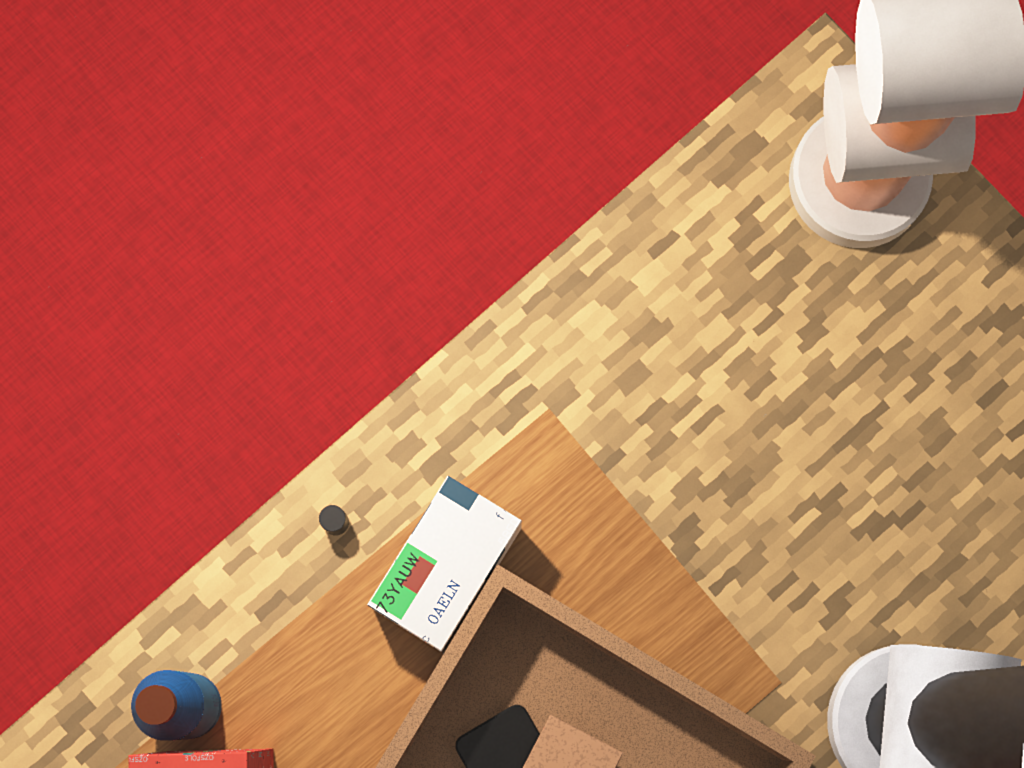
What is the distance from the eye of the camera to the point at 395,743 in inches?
62.92

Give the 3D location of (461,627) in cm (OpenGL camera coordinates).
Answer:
(-4.1, -19.9, -161.3)

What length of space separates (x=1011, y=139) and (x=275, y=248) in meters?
0.965

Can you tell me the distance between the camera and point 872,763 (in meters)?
1.636

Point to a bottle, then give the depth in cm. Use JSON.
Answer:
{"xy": [175, 705], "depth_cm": 152.1}

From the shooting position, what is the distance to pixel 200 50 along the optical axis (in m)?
2.592

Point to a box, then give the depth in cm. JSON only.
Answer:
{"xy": [445, 564], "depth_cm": 162.5}

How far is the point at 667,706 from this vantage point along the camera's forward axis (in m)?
1.674

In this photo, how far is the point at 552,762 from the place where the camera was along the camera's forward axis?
1.600 m

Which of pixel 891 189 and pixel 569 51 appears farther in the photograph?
pixel 569 51

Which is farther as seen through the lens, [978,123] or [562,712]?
[978,123]

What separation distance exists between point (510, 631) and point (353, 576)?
14.3 centimetres

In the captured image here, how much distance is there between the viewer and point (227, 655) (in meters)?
1.685

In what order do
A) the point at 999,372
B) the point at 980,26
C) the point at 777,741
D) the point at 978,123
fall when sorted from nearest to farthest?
1. the point at 980,26
2. the point at 777,741
3. the point at 999,372
4. the point at 978,123

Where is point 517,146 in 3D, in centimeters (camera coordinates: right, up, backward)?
(0.7, 30.9, -257.1)

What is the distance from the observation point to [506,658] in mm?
1681

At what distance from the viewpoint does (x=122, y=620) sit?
2.469 m

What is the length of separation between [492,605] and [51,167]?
1195 millimetres

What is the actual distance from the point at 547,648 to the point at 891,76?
0.584 meters
